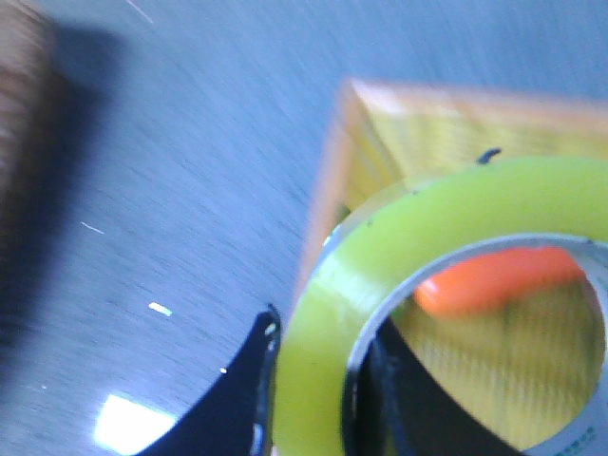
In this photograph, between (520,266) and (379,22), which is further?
(379,22)

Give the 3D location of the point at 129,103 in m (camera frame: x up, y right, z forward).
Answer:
(0.105, -0.162, 0.426)

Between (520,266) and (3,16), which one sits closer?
(520,266)

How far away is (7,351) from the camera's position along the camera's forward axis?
0.377m

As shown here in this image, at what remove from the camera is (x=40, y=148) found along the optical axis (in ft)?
1.256

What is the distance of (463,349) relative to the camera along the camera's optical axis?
0.997 ft

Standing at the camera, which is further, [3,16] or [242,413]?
[3,16]

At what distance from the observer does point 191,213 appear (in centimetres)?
38.1

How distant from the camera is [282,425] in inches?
3.40

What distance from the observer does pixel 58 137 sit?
412 mm

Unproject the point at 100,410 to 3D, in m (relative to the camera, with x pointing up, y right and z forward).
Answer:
(-0.142, -0.153, 0.347)

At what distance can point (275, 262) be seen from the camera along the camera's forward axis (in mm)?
354

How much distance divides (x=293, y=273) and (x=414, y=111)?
0.145 m

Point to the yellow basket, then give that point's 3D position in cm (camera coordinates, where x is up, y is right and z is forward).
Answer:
(399, 133), at (5.5, 5.9, 30.2)

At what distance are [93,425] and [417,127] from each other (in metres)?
0.312

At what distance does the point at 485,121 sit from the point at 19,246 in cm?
37.7

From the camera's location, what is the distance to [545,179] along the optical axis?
7.7cm

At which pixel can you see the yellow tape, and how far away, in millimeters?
[446,199], 79 millimeters

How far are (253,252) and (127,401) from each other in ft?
0.464
